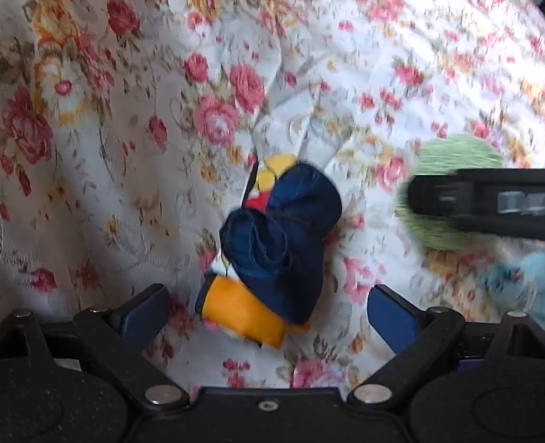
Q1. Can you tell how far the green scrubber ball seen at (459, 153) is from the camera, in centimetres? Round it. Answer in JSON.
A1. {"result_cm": 15}

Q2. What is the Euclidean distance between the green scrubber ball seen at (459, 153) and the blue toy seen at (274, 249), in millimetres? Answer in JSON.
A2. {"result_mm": 103}

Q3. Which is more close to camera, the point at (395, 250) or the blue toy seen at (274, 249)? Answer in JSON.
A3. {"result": "blue toy seen at (274, 249)"}

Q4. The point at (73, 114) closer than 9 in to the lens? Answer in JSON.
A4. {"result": true}

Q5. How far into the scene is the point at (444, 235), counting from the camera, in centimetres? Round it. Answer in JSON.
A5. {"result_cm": 15}

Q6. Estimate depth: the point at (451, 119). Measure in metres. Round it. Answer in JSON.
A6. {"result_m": 0.22}

